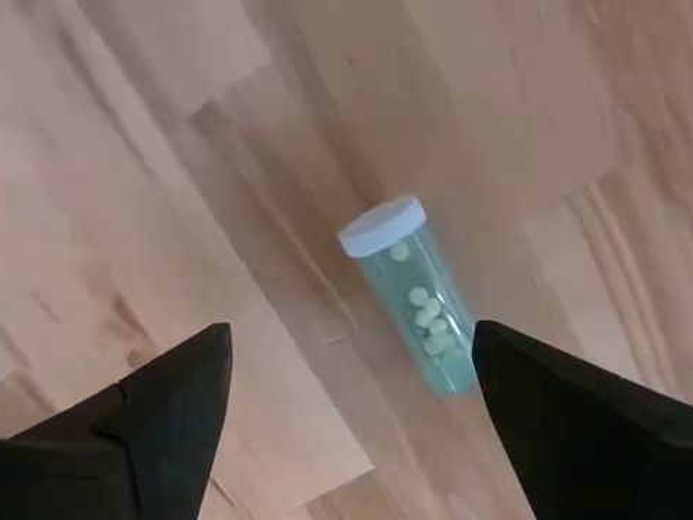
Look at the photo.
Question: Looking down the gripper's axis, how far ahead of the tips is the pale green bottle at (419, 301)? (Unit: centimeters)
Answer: 5.0

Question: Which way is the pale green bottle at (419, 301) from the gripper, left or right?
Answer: right

